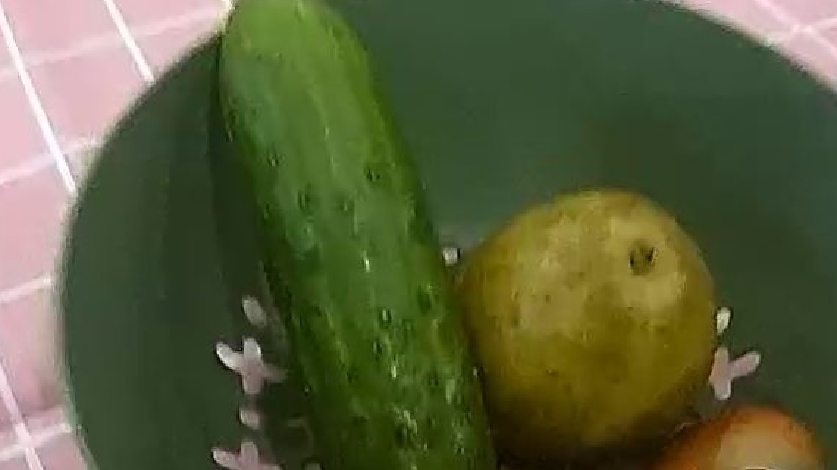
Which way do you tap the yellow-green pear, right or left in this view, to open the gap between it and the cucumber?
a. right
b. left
a. right
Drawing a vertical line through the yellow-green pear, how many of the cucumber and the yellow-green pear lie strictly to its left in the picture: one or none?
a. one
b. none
a. one
